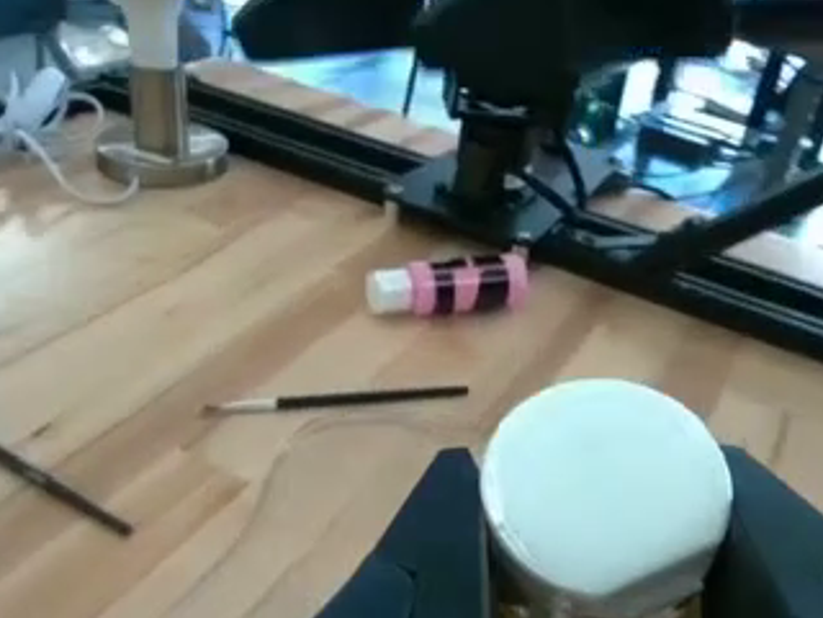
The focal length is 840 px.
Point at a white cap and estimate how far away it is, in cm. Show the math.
Location: (605, 464)
Endpoints: (485, 463), (726, 530)
Size in the image = √((726 - 485)² + (530 - 463)²) = 250 px
Actual size ≈ 2.6 cm
Distance from the camera = focal length · actual size / size in the image = 840 · 2.6 / 250 = 8.7 cm
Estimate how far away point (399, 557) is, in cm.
7.7
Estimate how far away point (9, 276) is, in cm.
50.0
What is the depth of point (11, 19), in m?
3.121
